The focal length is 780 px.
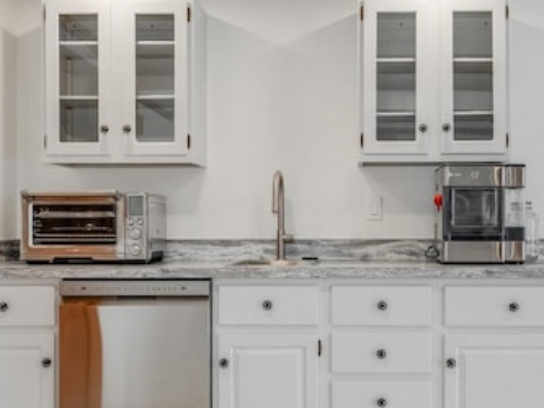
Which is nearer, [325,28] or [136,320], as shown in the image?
[136,320]

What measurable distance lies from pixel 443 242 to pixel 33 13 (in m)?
2.26

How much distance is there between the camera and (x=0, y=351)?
10.8ft

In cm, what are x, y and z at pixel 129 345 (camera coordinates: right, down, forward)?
(-57, 57, 322)

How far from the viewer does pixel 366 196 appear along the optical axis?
149 inches

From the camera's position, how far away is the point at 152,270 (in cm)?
326

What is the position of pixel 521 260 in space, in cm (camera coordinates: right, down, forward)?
(111, 25, 340)

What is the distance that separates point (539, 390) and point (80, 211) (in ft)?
6.77

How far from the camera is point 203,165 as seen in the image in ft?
12.5

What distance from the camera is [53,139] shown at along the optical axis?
360cm

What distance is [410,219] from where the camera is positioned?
3.76 meters

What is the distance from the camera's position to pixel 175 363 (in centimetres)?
320

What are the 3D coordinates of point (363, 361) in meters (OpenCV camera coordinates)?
(0.37, 0.64, 3.17)

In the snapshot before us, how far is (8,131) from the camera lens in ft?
12.6

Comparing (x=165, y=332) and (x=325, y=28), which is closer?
(x=165, y=332)

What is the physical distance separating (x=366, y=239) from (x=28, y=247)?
153 cm

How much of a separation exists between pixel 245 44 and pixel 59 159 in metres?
1.03

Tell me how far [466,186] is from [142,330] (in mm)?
1519

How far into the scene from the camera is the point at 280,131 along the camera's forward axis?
12.6 feet

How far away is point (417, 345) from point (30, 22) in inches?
94.9
